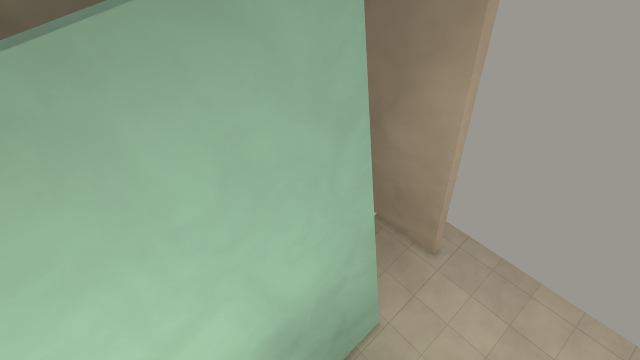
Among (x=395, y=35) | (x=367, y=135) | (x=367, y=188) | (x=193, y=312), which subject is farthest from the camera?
(x=395, y=35)

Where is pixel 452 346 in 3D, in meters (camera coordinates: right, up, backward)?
(1.029, -1.294, -2.491)

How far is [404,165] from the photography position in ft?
8.27

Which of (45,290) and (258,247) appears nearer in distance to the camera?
(45,290)

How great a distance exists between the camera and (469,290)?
2.75 m

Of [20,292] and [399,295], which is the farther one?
[399,295]

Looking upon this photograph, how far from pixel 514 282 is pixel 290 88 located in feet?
9.22

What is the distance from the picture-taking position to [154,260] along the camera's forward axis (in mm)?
813

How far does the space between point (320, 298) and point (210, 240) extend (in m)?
0.90

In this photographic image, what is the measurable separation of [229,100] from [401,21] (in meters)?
1.41

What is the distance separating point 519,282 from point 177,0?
3147mm

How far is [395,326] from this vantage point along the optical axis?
104.29 inches

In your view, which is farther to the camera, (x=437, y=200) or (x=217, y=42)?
(x=437, y=200)

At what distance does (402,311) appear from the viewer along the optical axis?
271.8 cm

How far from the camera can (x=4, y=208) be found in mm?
547

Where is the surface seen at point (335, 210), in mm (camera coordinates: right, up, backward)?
(62, -122, -1283)

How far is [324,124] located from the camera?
0.98 meters

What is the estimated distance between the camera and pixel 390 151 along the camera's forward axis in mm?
2556

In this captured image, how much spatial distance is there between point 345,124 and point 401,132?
1374 mm

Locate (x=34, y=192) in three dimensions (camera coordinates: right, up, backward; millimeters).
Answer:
(-502, -22, -564)

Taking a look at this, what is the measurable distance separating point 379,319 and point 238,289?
6.364 feet

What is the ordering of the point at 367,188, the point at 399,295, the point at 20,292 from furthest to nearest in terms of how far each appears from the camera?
the point at 399,295 → the point at 367,188 → the point at 20,292

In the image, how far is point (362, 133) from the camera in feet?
3.73
